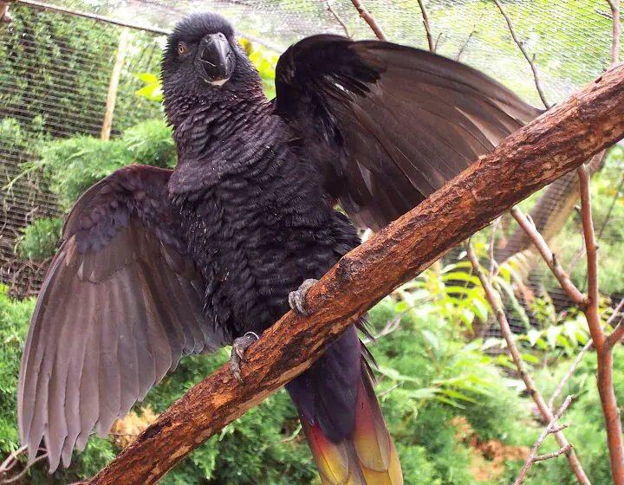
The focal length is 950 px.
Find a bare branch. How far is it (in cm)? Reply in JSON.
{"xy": [521, 364], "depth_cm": 66.3}
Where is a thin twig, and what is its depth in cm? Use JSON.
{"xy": [600, 337], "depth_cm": 58.3}
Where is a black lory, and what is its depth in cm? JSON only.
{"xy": [248, 230], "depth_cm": 60.9}
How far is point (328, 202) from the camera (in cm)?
62.1
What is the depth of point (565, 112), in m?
0.458
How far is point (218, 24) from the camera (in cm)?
66.5
